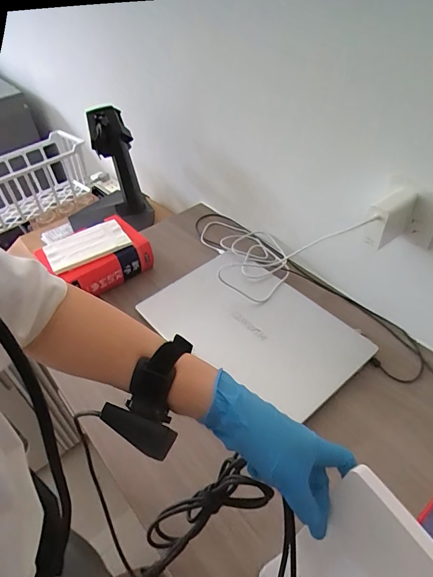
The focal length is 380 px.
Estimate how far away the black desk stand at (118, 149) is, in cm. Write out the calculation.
Edge pixels: (100, 106), (100, 223)
True size: about 29.2 cm
Apparent size = 223 - 106 = 117 px
Depth = focal length * true size / apparent size = 380 * 29.2 / 117 = 94.8 cm
